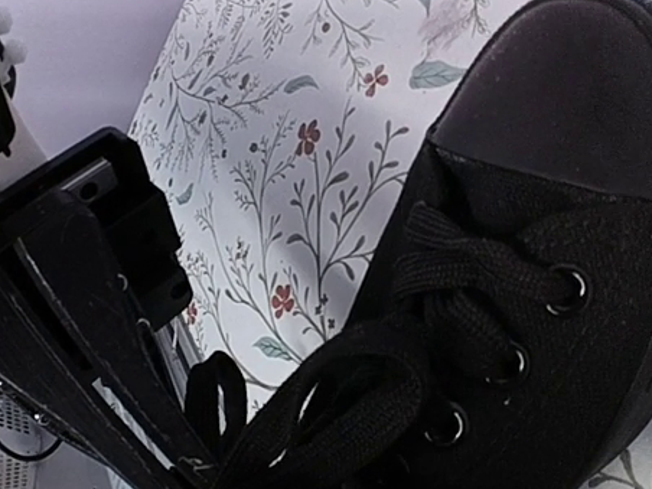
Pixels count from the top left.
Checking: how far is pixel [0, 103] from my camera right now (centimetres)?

8.1

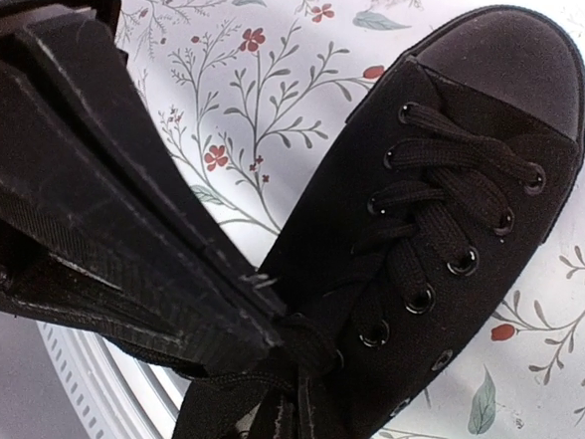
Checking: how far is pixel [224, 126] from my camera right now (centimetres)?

18.5

